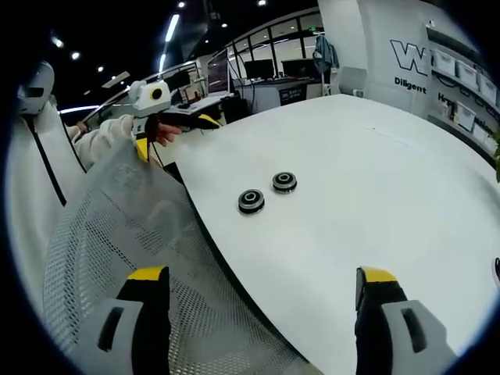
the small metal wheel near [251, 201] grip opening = 0.042 meters.
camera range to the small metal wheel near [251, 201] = 0.264 meters.
